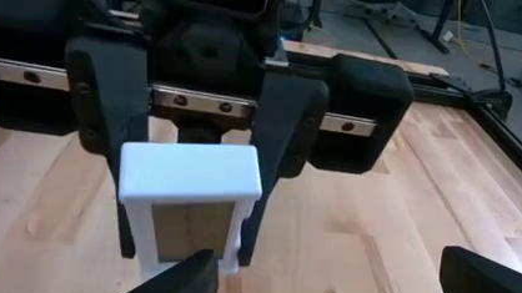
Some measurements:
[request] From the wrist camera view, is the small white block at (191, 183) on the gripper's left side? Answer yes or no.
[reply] Yes
